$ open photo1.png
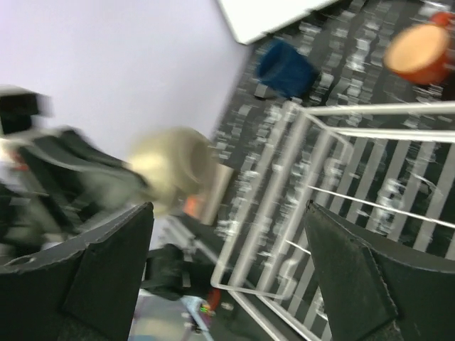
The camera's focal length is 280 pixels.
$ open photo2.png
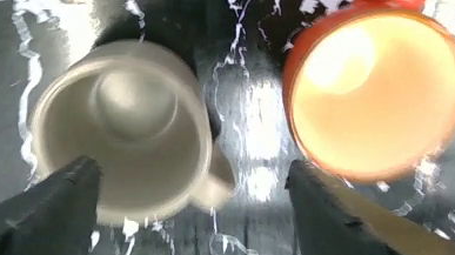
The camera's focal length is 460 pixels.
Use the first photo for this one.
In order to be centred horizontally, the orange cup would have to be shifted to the left.
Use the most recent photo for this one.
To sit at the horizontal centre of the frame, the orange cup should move left.
